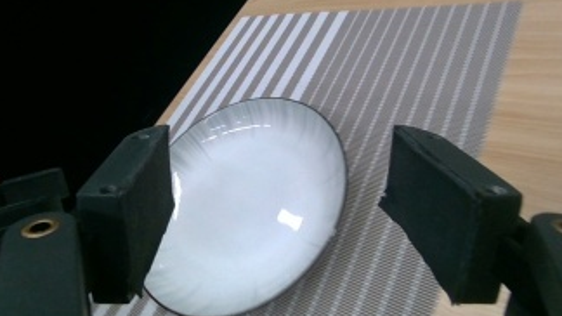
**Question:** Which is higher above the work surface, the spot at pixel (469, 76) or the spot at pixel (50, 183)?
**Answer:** spot at pixel (50, 183)

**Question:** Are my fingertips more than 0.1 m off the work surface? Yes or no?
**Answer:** Yes.

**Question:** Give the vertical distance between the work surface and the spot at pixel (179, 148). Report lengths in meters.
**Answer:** 0.019

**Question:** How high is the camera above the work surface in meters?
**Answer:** 0.235

